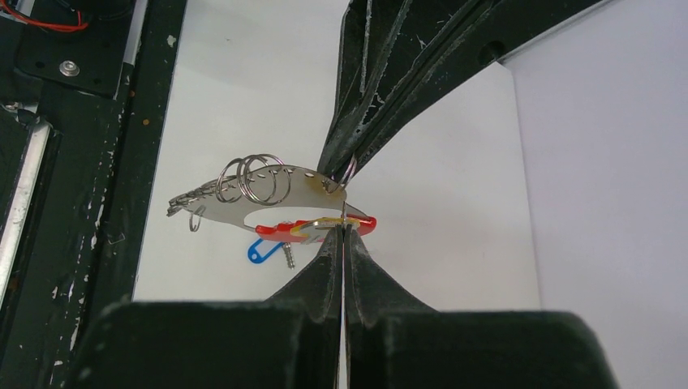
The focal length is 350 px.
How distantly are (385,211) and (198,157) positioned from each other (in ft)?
0.855

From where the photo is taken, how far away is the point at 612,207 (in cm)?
62.4

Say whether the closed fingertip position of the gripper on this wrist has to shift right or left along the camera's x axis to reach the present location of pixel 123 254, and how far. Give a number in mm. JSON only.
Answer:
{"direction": "left", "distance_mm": 200}

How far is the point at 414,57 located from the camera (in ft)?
0.393

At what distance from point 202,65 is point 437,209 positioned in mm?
397

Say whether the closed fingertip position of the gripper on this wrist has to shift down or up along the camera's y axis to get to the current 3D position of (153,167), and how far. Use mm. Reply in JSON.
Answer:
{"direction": "up", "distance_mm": 44}

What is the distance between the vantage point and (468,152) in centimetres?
65.7

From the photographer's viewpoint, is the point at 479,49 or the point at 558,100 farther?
the point at 558,100

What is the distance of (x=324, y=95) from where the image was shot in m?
0.485

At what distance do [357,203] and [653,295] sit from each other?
0.509m

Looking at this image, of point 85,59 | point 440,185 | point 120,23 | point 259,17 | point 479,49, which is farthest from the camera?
point 440,185

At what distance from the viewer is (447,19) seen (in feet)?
0.364

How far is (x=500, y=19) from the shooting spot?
0.108m

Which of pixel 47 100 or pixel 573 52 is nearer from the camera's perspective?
pixel 47 100

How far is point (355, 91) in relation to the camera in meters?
0.151

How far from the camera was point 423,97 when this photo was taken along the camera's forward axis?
0.130 metres

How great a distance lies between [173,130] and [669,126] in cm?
75.0

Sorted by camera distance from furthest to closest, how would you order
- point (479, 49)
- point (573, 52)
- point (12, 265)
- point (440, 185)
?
point (573, 52) → point (440, 185) → point (12, 265) → point (479, 49)

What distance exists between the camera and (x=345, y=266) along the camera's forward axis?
100 millimetres

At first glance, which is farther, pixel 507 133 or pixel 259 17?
pixel 507 133

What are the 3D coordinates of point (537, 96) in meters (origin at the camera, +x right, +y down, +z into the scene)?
(0.427, -0.219, 0.777)

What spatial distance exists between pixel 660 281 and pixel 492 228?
0.857ft

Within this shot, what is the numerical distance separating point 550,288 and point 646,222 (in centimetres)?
20.2

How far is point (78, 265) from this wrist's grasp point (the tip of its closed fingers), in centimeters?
26.6

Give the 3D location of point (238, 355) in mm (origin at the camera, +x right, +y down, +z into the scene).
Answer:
(-9, 14, 30)

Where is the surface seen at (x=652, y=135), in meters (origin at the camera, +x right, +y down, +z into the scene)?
(0.524, -0.101, 0.593)

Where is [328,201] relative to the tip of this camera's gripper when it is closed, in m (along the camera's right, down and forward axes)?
(-0.007, -0.014, 0.010)
